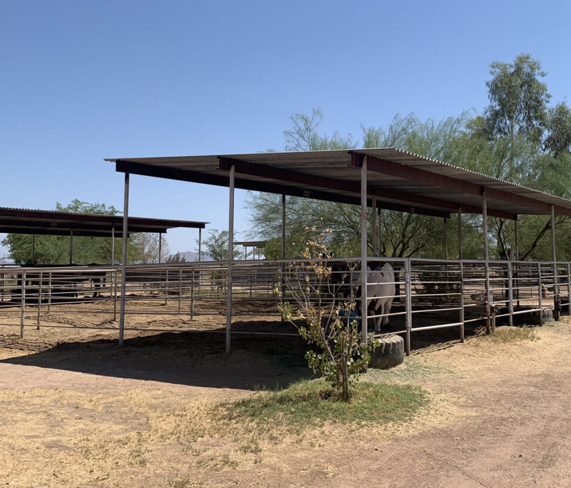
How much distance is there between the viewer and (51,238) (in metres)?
32.3

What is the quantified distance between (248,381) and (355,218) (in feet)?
36.2

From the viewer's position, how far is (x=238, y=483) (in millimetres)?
3731

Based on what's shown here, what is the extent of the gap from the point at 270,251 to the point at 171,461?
16.6 metres

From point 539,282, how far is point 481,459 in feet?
30.6

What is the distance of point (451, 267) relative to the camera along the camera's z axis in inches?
637

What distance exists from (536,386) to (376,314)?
4.44 m

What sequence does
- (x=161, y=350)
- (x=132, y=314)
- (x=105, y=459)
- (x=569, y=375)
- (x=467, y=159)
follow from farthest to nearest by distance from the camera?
(x=467, y=159), (x=132, y=314), (x=161, y=350), (x=569, y=375), (x=105, y=459)

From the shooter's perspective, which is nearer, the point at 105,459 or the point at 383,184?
the point at 105,459

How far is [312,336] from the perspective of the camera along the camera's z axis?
625 cm

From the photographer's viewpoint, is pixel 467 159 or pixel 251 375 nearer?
pixel 251 375

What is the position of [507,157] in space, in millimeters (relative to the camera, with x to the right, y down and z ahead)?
(8025, -3114, 19978)

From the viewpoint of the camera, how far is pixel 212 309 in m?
16.4

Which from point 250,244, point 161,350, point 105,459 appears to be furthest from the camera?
point 250,244

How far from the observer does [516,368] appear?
8.05m

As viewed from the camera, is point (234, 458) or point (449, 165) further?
point (449, 165)

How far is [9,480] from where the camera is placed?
12.5 ft

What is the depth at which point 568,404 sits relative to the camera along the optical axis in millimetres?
5883

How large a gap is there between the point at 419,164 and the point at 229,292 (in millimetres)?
3575

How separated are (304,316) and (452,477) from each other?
9.47 feet

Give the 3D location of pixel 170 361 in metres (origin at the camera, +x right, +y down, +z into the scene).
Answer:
(-1.79, 1.83, 8.63)

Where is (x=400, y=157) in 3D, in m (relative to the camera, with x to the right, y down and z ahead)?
(1.65, -1.24, 7.93)

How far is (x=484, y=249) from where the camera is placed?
36.0 ft
